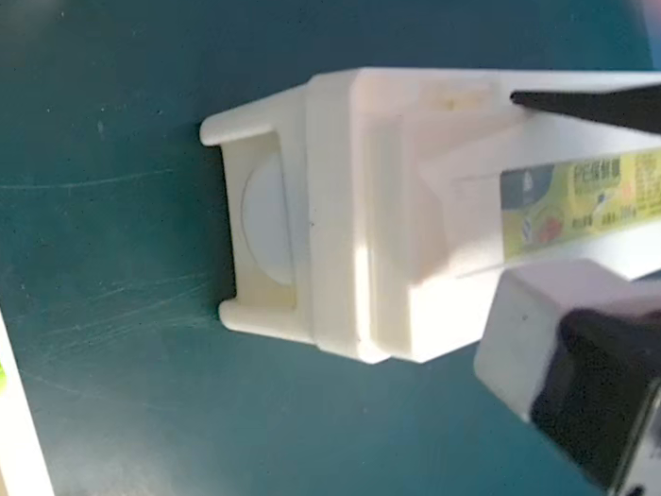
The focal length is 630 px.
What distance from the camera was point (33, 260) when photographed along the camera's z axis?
20.6 cm

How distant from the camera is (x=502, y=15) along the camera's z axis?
0.456 m

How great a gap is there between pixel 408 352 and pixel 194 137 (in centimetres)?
11.2

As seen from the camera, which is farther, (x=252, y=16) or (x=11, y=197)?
(x=252, y=16)

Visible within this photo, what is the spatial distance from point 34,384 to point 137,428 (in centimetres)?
4.8

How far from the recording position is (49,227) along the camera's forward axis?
210mm

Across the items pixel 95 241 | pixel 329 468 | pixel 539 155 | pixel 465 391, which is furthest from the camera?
pixel 465 391

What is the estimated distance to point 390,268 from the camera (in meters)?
0.219

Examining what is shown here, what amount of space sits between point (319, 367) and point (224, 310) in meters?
0.069

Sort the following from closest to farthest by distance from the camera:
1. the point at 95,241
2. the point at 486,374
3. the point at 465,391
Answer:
the point at 486,374 < the point at 95,241 < the point at 465,391

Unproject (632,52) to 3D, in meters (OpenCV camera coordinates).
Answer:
(0.226, -0.151, 0.609)

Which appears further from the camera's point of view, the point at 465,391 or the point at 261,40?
the point at 465,391

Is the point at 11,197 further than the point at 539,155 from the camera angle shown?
No

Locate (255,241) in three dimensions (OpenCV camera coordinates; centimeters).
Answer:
(-3.0, -0.2, 25.6)

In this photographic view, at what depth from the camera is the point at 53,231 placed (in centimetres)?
21.1

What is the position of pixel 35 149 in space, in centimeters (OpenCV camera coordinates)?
(-10.2, -3.1, 20.4)

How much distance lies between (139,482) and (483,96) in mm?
180

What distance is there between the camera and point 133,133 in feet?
0.779

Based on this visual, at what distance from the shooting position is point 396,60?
0.369m

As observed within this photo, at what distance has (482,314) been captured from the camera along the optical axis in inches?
9.57

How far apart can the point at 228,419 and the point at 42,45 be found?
0.163 meters

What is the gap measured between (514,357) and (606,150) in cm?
14.7

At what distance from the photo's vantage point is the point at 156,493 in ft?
0.819
